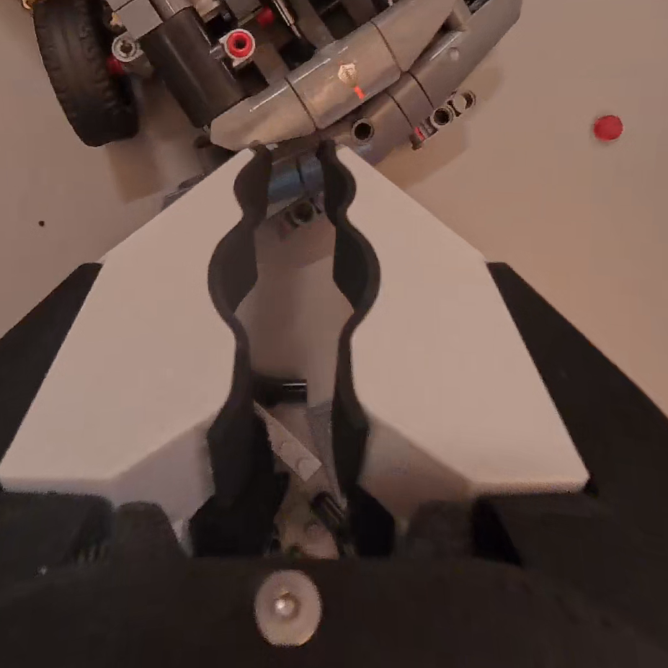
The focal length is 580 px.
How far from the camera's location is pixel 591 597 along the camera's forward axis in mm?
62

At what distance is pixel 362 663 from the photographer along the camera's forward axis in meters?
0.05

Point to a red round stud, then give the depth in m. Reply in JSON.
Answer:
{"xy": [607, 127], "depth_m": 0.181}

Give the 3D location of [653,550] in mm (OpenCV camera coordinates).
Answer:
(31, 20, 66)

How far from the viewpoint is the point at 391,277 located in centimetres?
9.3

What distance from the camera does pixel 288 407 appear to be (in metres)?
0.20

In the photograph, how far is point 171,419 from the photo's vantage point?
0.07m

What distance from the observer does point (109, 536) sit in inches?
2.60

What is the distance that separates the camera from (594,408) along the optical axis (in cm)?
7.8

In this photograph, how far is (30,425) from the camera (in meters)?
0.07
